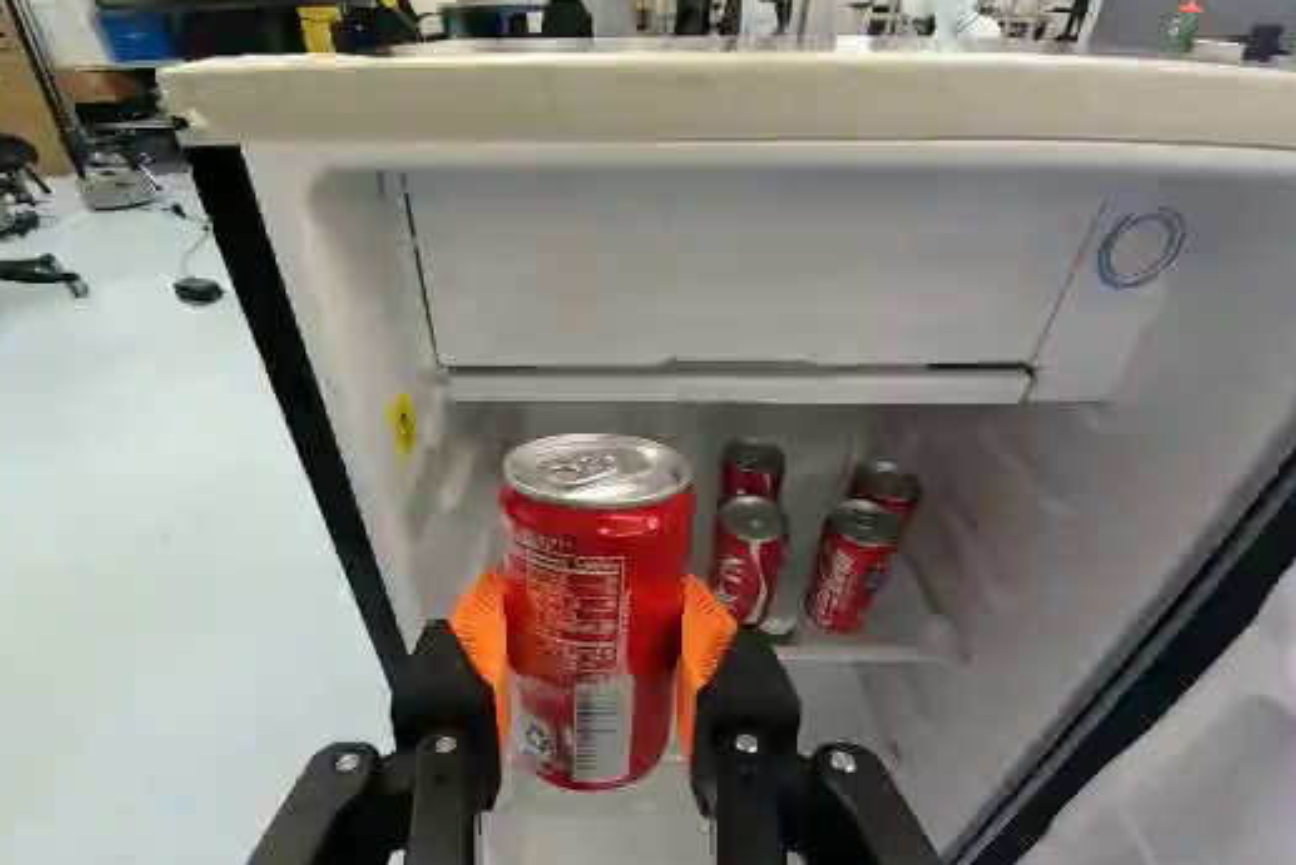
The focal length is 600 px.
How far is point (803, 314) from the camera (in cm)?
31.3
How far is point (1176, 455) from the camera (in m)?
0.300
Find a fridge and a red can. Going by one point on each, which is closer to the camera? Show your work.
Fridge: pixel (1069, 287), depth ≈ 30.3 cm
Red can: pixel (753, 525), depth ≈ 46.4 cm
Depths: 30.3 < 46.4
Answer: fridge
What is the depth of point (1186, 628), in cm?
31.2
